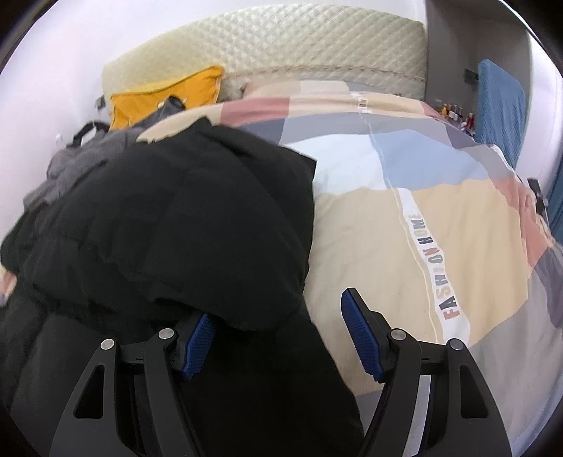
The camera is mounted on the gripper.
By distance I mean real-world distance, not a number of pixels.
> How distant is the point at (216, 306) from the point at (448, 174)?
15.5 inches.
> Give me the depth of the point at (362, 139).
13.9 inches.
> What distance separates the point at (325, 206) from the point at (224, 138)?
5.7 inches.
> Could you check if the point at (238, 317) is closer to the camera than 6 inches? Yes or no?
Yes.
